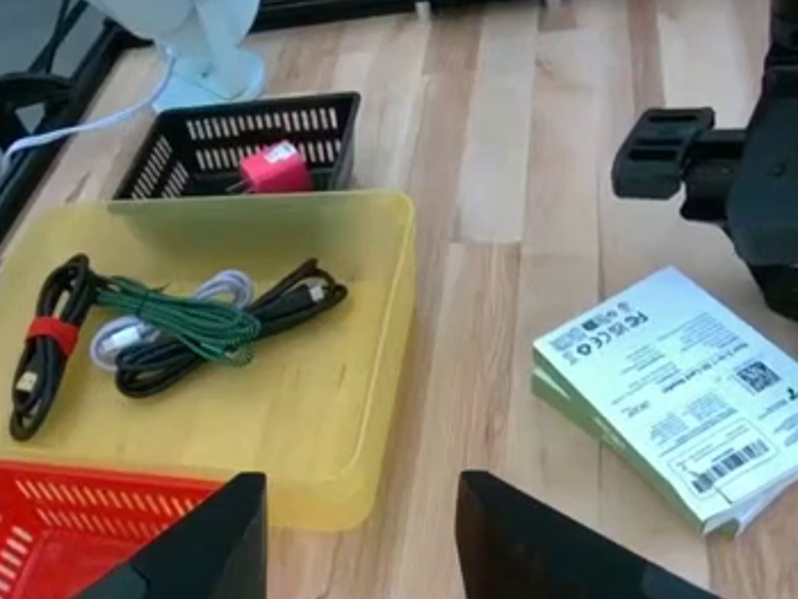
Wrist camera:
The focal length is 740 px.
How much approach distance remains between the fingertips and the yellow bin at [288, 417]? 28.6 centimetres.
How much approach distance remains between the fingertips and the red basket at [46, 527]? 25.4 centimetres.
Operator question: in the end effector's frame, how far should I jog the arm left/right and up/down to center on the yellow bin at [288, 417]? Left by 1.9 centimetres, then down by 10.8 centimetres.
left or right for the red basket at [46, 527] Left.
